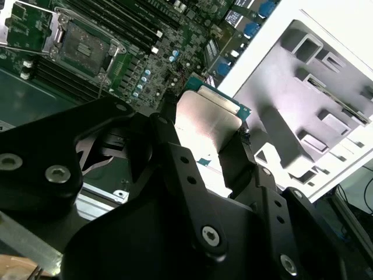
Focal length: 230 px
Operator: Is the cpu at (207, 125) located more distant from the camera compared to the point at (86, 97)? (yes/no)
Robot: no
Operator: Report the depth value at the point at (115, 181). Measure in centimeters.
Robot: 28.9
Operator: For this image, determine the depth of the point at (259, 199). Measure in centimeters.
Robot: 9.4
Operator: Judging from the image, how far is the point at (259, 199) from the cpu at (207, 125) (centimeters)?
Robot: 6.3
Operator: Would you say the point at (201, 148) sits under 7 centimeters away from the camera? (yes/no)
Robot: no
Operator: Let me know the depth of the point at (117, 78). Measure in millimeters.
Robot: 349
